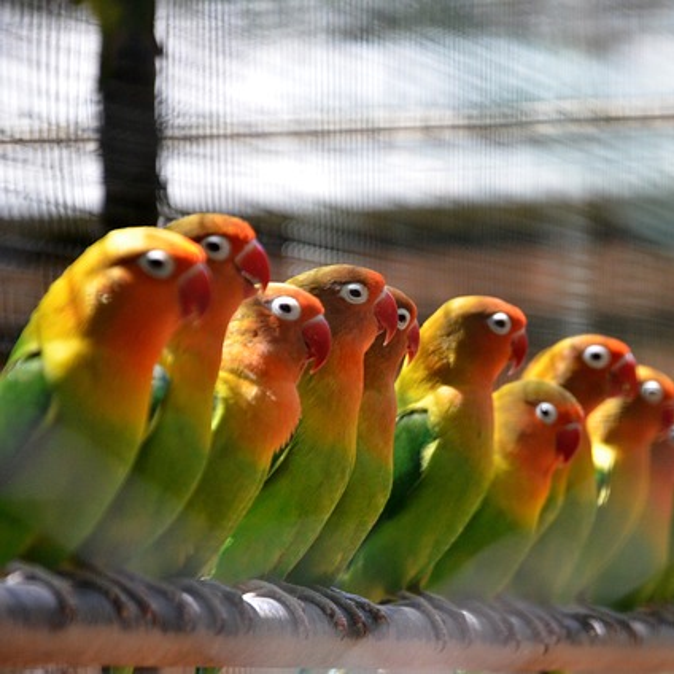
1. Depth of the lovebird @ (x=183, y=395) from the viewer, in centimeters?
62.4
